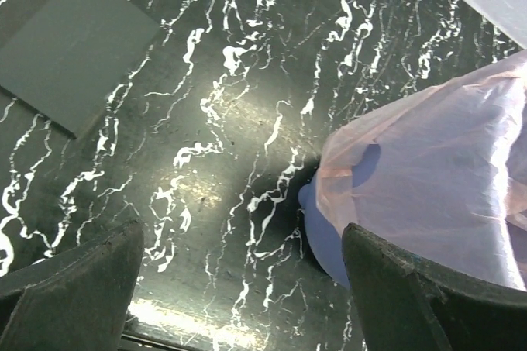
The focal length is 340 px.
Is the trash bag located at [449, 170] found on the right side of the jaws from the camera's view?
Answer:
yes
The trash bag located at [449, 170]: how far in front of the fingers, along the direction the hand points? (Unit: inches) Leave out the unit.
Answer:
2.4
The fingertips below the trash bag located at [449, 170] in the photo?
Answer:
yes
